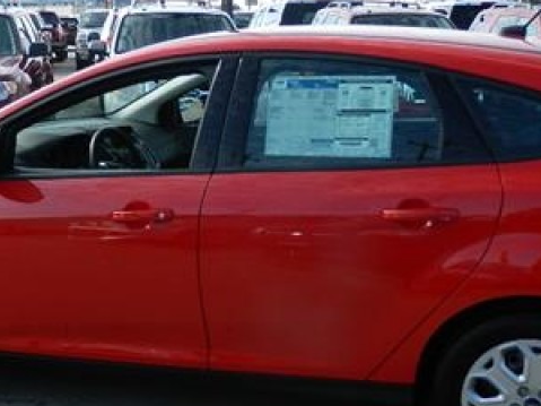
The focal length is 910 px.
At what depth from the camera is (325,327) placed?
3.47 meters

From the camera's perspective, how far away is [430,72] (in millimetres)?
3426

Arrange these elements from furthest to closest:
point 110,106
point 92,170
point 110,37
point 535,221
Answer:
point 110,37 → point 110,106 → point 92,170 → point 535,221

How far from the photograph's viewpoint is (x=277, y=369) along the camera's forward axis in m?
3.59

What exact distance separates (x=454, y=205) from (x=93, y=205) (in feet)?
4.76

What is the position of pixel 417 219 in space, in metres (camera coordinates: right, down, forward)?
(0.53, 0.06, 3.26)

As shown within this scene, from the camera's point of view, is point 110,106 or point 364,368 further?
point 110,106

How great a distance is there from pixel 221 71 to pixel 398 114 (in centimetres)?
74

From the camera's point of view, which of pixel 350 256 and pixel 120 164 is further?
pixel 120 164

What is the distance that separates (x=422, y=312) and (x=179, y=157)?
1199 mm

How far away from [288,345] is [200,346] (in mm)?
379

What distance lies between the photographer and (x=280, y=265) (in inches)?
136

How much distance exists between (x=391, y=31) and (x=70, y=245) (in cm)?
165

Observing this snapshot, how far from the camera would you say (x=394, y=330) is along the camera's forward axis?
3380 mm

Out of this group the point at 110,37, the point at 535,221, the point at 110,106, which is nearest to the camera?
the point at 535,221

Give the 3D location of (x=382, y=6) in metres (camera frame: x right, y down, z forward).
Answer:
(1.72, -3.02, 14.04)

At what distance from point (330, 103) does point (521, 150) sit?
0.75m

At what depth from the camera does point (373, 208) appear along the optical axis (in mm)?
3308

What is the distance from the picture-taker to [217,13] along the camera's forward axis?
12.6m

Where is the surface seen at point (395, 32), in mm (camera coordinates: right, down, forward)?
(534, -725, 3880)

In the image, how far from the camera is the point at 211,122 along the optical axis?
11.9 feet

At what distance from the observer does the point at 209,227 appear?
3503 millimetres
